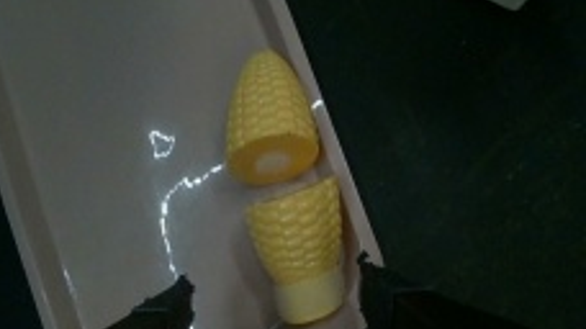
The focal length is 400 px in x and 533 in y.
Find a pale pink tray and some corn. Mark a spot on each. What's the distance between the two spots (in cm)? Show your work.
Pale pink tray: at (83, 127), depth ~ 20.1 cm
Corn: at (296, 232), depth ~ 15.3 cm
Difference across the image ~ 10.9 cm
Depth difference = 20.1 - 15.3 = 4.8 cm
Total distance = sqrt(difference across the image**2 + depth difference**2) = sqrt(10.9**2 + 4.8**2) = 11.9 cm
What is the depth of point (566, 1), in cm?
17.2
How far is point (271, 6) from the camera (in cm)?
17.9
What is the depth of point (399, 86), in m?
0.18
